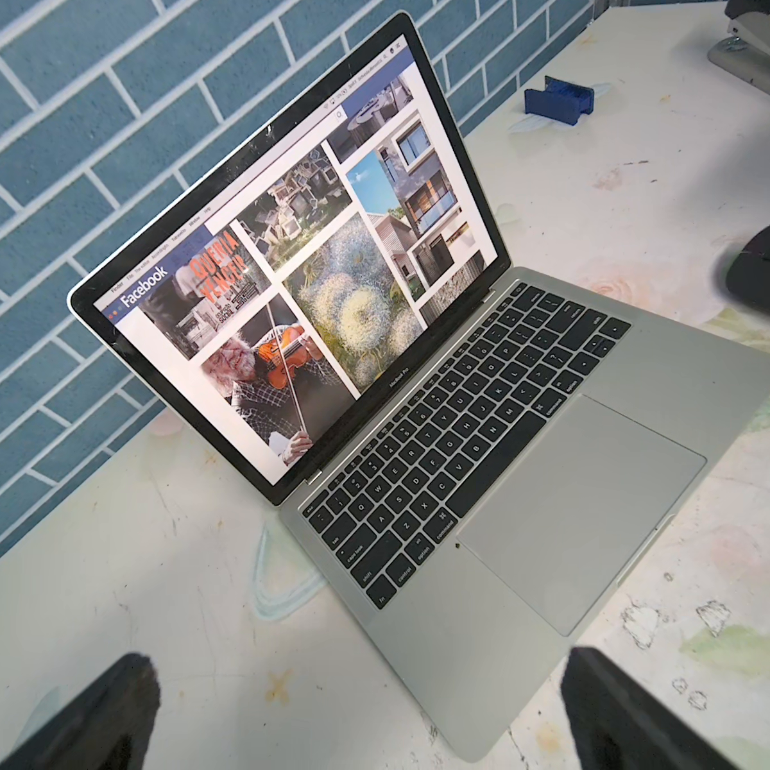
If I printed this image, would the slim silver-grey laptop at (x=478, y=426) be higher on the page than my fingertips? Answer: Yes.
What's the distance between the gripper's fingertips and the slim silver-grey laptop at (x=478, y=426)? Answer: I'd put it at 0.26 metres.
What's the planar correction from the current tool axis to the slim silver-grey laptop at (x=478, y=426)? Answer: Move 0.09 metres to the right and 0.08 metres down.
